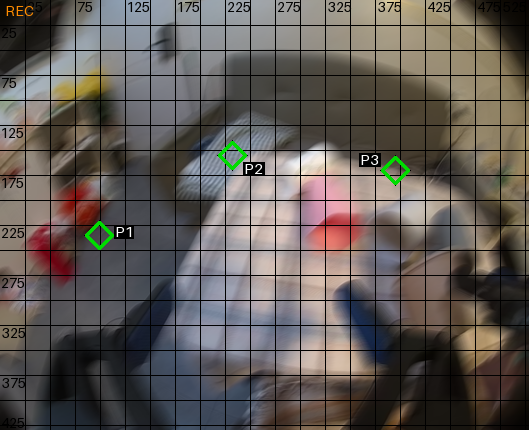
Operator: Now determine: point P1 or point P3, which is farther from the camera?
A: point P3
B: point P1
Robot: B
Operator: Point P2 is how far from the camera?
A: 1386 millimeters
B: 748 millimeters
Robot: B
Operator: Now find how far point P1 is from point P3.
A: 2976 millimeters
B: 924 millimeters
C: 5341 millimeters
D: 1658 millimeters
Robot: D
